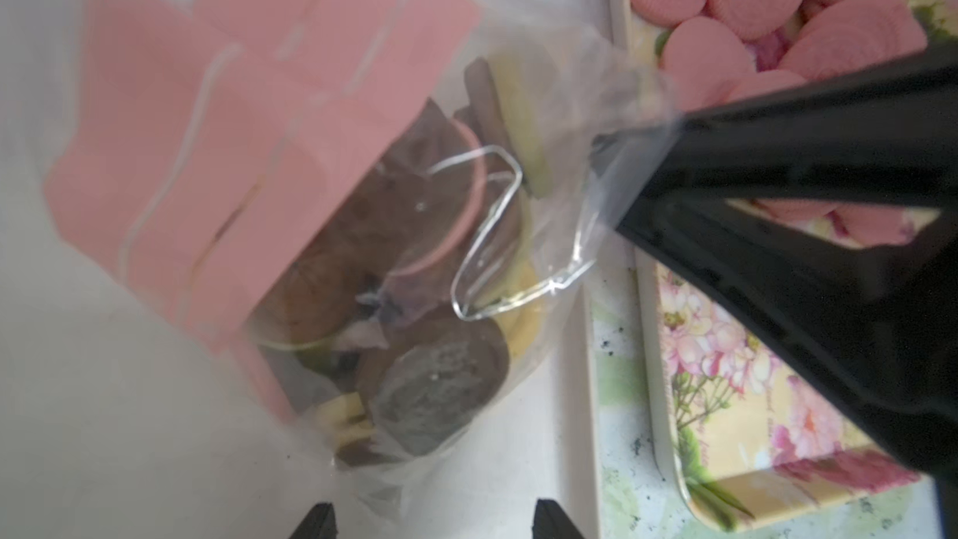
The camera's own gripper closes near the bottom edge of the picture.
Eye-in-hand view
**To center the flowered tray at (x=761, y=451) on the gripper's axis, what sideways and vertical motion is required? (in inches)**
5.1 inches right, 1.2 inches down

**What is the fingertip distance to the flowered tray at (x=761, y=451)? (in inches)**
5.7 inches

